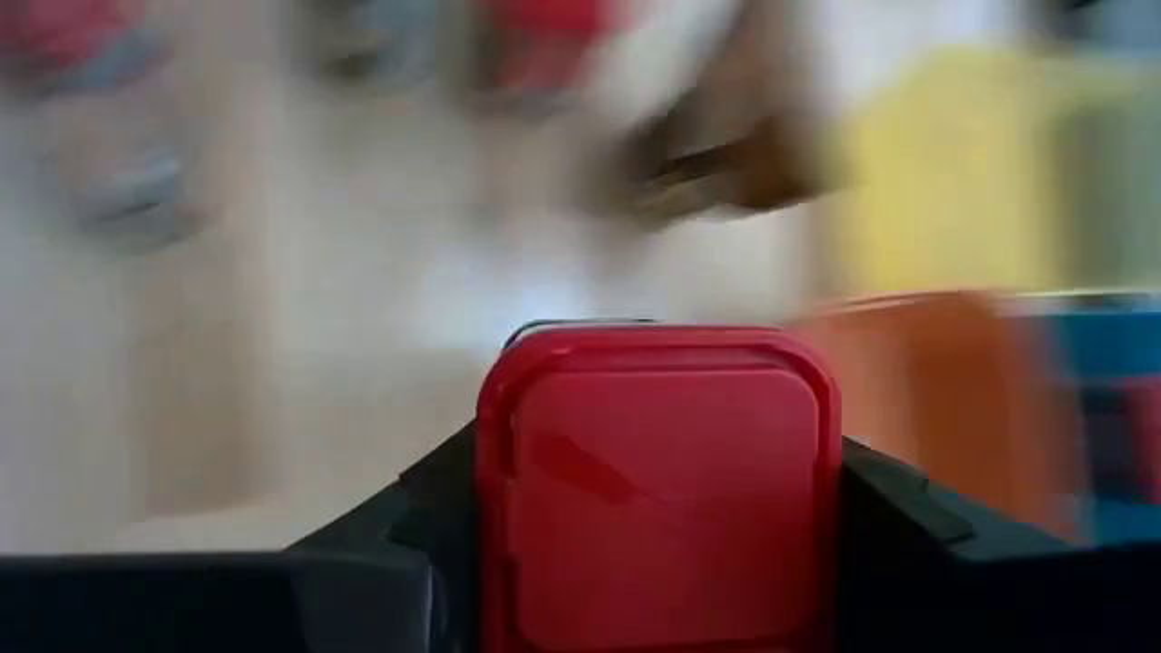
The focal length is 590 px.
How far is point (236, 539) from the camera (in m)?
0.237
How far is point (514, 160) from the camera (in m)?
0.293
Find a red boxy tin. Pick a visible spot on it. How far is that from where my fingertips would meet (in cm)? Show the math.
Where the fingertips would meet: at (644, 429), depth ≈ 10.9 cm
Red boxy tin: at (659, 461), depth ≈ 7.0 cm
Forward = object depth - fingertip depth = 7.0 - 10.9 = -3.9 cm
Right of the fingertips ≈ -0.2 cm
Down from the fingertips ≈ -0.3 cm
Total distance = √(forward² + right² + down²) = √((-3.9)² + (-0.2)² + (-0.3)²) = 3.9 cm
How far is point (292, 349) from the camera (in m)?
0.249
